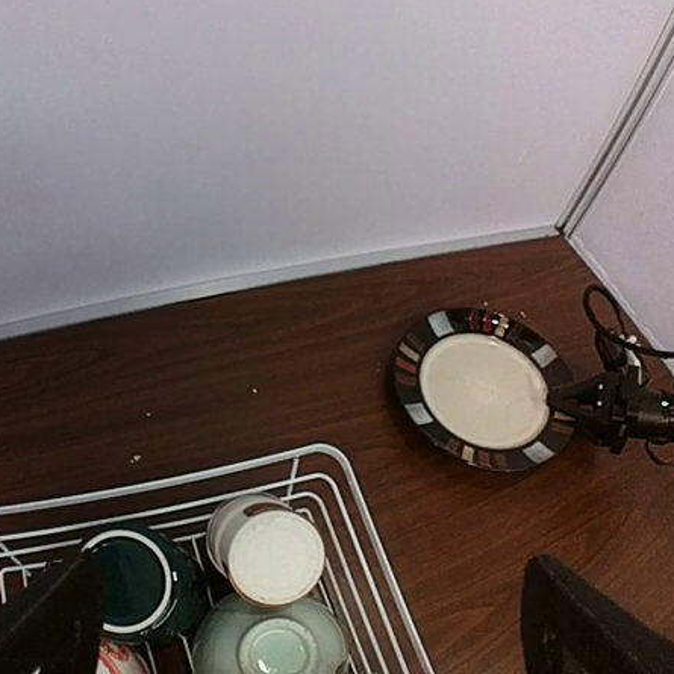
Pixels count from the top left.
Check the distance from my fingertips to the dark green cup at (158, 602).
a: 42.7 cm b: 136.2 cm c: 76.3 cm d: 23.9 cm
d

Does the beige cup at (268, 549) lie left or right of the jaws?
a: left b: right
a

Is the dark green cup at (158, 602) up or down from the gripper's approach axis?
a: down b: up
a

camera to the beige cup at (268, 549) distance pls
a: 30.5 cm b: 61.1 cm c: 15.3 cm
a

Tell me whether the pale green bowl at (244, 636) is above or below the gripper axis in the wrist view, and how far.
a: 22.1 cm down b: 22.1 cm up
a

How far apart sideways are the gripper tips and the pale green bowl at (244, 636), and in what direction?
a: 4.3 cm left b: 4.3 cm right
a

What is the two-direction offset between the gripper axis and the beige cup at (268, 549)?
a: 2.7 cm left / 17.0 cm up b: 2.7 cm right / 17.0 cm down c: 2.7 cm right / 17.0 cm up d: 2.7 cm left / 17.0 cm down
d

